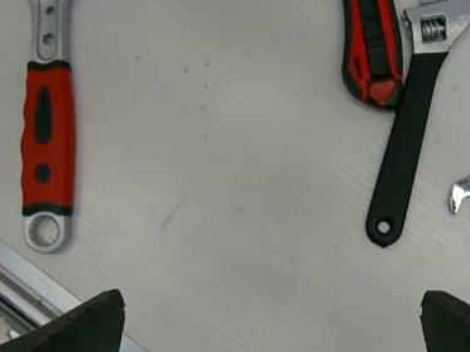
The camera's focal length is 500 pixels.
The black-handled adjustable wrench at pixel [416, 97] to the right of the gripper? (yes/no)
Yes
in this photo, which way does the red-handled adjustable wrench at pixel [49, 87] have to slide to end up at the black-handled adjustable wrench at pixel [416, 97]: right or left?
Right
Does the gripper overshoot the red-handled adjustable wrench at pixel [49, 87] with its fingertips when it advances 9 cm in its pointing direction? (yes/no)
No
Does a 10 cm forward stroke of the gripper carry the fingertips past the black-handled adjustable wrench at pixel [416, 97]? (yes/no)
No
